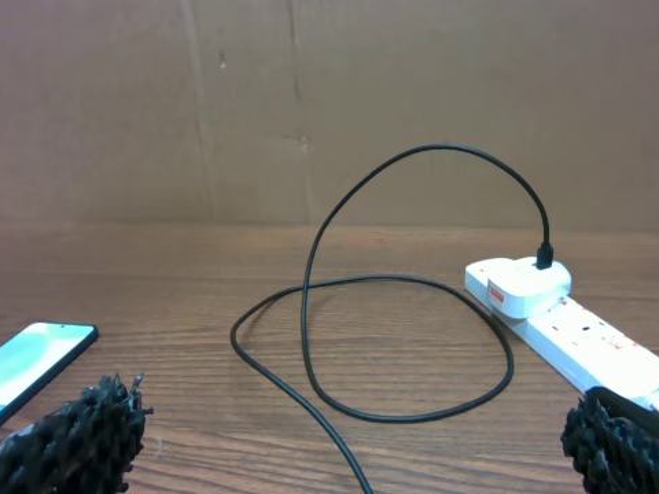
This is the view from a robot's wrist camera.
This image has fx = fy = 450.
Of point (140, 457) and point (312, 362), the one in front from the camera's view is point (140, 457).
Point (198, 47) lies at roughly 23.2 inches from the camera.
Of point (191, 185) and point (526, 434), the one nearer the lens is point (526, 434).
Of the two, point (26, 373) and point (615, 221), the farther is point (615, 221).
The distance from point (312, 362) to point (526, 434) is 6.9 inches.
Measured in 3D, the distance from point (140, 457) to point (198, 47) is 19.3 inches.
